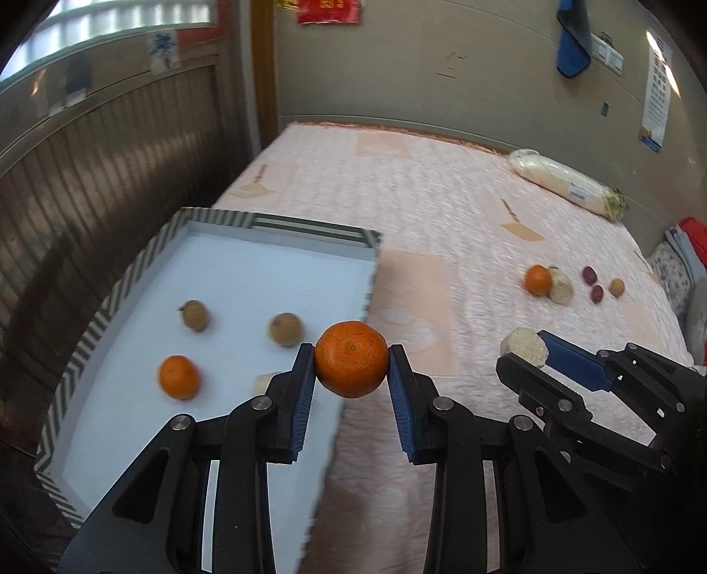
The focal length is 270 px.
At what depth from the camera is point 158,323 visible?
20.2 centimetres

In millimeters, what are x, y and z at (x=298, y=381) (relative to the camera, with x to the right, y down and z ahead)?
(-18, 33, 91)

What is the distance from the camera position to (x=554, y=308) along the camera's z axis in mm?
239

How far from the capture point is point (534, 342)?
12.5 cm

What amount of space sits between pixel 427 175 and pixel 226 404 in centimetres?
41.3

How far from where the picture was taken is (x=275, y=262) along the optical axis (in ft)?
0.836

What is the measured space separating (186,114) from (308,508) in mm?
587

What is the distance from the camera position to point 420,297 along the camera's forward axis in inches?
9.39

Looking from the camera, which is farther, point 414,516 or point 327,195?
point 327,195

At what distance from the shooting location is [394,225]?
305 millimetres

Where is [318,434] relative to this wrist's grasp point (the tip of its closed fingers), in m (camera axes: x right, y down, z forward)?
(-0.020, 0.060, 0.028)

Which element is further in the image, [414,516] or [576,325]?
[576,325]

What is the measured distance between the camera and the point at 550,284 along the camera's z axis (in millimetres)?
233

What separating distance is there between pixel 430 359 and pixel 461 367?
2.7 cm

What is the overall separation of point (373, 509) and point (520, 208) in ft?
1.468

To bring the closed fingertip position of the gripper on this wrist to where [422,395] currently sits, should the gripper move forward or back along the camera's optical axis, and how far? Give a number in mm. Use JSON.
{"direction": "back", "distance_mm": 46}

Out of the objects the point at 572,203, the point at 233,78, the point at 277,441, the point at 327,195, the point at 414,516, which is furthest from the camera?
the point at 233,78

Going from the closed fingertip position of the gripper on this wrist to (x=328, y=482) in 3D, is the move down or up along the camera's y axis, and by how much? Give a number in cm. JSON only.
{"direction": "down", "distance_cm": 8.7}

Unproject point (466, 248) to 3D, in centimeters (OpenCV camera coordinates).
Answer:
(13.2, -4.6, 28.8)

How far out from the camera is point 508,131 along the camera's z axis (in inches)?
23.96

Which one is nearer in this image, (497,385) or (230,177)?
(497,385)

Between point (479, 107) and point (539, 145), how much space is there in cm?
23.7

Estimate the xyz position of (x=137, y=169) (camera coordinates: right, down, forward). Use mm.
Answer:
(-324, -182, 291)

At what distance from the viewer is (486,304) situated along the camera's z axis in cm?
23.6

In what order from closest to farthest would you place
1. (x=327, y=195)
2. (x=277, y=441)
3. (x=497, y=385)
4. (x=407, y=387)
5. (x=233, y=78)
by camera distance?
(x=277, y=441) → (x=407, y=387) → (x=497, y=385) → (x=327, y=195) → (x=233, y=78)

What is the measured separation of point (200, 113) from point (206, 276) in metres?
0.407

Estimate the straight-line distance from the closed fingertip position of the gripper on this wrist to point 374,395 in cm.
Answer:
6.6
